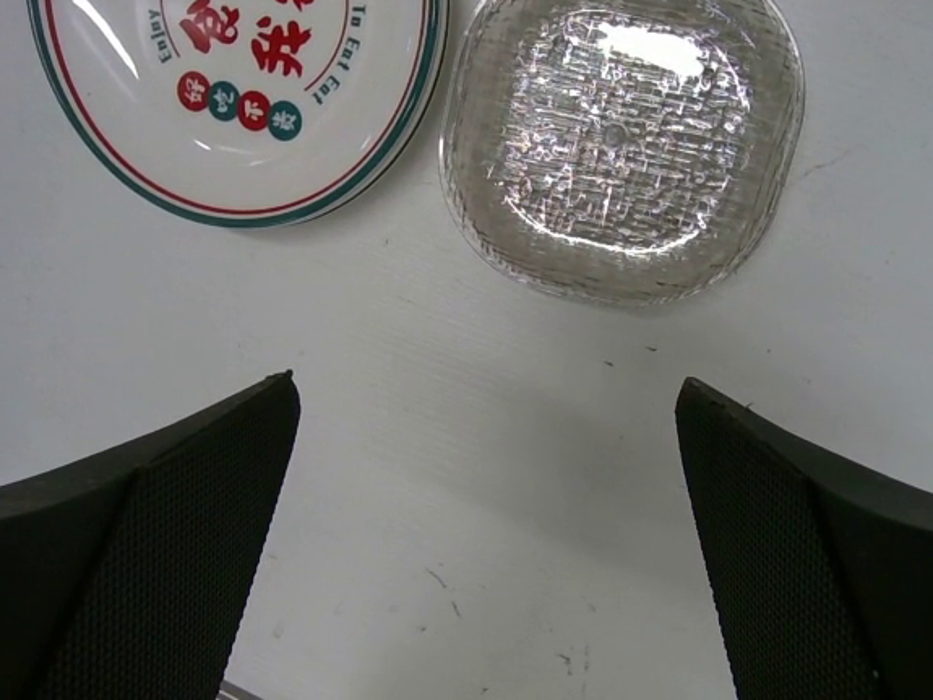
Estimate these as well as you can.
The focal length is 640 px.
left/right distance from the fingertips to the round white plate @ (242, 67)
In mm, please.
left: 123 millimeters
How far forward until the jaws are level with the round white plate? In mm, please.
~199 millimeters
